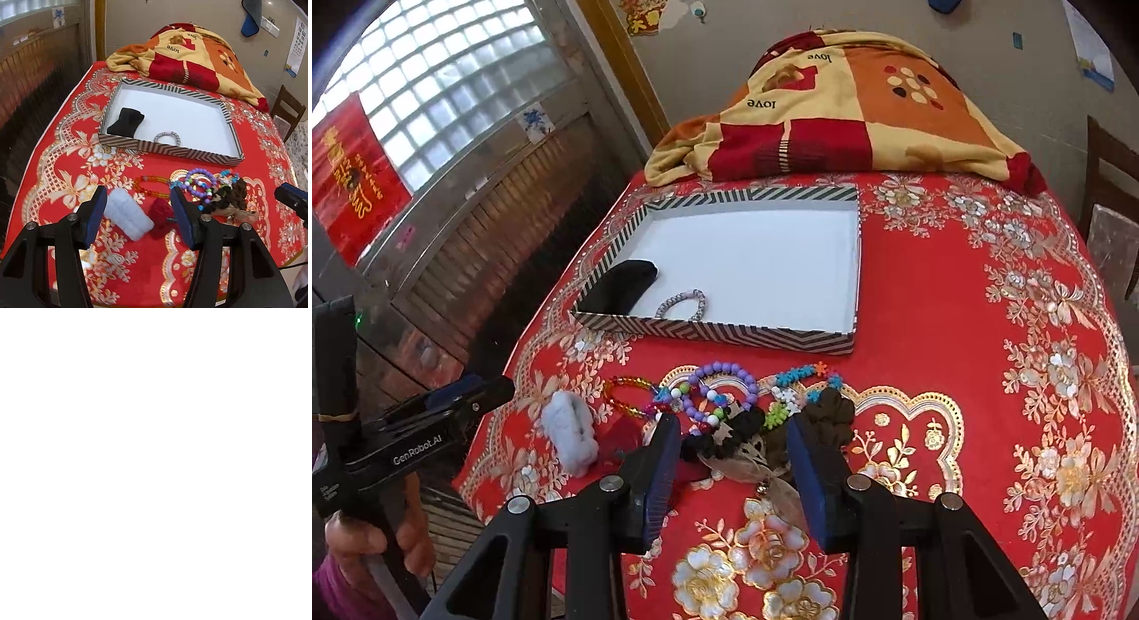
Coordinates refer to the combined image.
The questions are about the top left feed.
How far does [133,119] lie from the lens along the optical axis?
29.5 cm

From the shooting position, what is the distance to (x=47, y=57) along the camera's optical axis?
1.006 feet

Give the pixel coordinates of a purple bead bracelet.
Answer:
(199,179)

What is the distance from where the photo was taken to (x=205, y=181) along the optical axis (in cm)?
28.6

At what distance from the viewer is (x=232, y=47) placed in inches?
25.05

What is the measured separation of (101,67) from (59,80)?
0.572ft

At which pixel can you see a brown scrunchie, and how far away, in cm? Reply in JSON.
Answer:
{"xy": [234, 196], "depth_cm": 25.5}

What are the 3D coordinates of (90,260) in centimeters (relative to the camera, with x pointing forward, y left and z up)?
(16.9, 9.4, -16.9)

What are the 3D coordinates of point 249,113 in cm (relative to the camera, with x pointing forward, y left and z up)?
(50.2, -40.6, 16.8)

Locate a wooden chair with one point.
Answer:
(289,111)

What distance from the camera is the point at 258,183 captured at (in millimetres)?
313

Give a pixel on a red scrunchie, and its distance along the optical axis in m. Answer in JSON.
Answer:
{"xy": [160, 213], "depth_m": 0.225}

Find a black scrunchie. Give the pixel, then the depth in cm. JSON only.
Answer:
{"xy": [126, 122], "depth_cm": 27.6}

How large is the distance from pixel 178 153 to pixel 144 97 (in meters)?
0.21

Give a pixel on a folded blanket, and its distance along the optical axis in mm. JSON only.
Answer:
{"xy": [187, 59], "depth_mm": 492}

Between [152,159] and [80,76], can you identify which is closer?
[152,159]

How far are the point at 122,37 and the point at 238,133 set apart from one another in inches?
30.91

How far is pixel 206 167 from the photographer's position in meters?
0.31

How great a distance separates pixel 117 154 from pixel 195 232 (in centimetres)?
23.9

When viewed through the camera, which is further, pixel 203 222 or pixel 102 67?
pixel 102 67

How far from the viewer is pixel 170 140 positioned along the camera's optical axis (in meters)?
0.33

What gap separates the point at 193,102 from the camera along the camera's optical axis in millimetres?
431

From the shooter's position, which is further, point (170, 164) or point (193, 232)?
point (170, 164)
